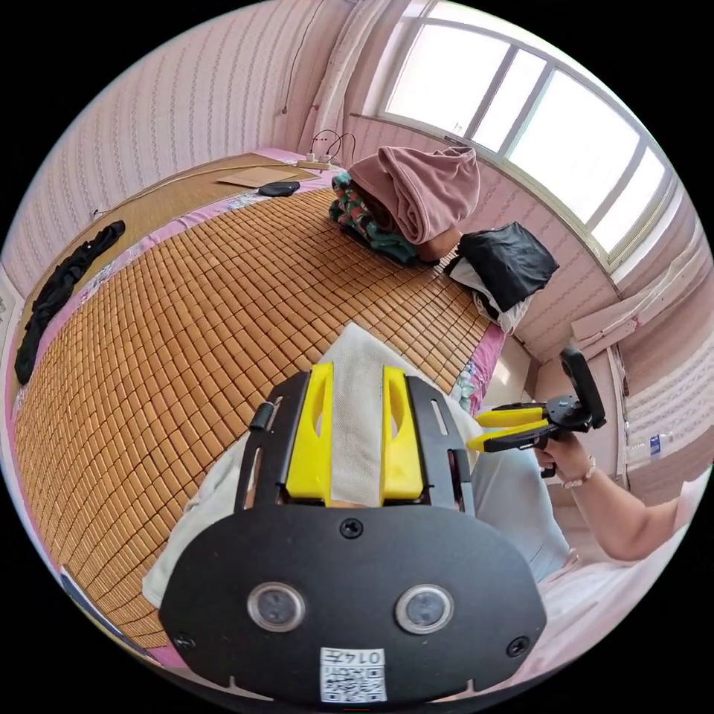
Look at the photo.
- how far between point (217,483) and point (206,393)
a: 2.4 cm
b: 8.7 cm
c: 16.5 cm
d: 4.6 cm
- c
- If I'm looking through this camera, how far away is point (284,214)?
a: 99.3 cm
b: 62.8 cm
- b
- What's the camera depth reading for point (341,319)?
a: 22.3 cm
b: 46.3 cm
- b
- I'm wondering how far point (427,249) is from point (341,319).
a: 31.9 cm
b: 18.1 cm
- a
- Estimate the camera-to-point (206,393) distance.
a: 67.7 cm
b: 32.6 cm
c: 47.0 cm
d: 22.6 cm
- b
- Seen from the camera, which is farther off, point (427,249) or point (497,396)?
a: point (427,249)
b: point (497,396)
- b
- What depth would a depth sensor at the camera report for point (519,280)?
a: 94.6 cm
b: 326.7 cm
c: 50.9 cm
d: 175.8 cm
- c
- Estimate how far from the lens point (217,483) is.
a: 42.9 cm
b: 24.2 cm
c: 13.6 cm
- b
